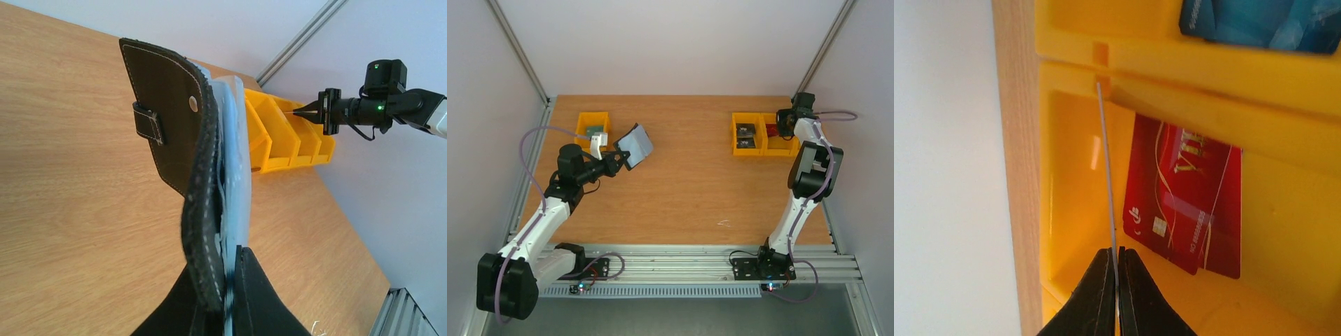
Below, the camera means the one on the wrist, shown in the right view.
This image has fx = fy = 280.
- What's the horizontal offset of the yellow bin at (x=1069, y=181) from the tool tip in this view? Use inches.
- left 0.9 inches
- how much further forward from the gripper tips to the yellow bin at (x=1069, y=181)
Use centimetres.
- 4.1 centimetres
